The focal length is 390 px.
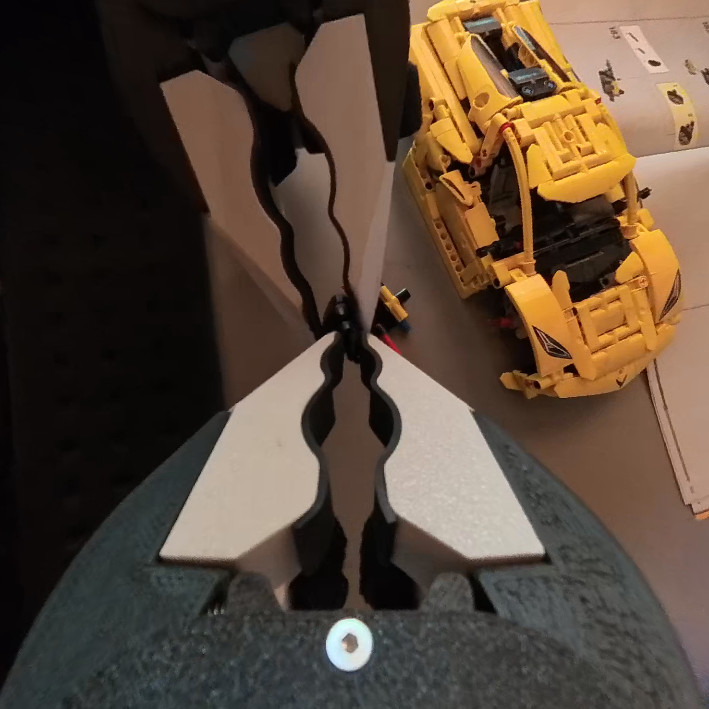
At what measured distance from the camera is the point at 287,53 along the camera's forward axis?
14.3 cm

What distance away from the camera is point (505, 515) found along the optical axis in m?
0.07

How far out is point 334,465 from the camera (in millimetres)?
228

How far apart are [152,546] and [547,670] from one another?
61 millimetres

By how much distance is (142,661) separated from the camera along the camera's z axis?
0.150ft

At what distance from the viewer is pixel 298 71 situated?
0.13 m

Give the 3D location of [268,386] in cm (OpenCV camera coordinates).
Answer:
(-2.3, 1.0, 10.4)

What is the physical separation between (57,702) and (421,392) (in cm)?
8.5

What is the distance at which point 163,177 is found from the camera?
0.23 metres

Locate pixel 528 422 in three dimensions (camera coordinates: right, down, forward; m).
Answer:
(0.117, 0.048, 0.255)

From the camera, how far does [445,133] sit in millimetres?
233

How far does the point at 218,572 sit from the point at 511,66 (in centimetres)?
30.8

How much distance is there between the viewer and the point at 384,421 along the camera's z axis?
101 millimetres

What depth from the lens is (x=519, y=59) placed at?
24.9cm

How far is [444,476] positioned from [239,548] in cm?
4.1

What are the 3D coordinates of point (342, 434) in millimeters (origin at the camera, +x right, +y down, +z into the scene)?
(-7, 51, 233)
